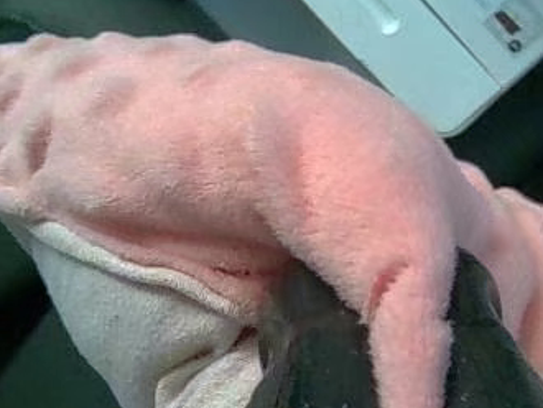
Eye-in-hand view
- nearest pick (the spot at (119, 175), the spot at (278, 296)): the spot at (278, 296)
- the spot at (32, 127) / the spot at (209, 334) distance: 67 millimeters
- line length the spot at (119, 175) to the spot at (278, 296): 49 millimeters
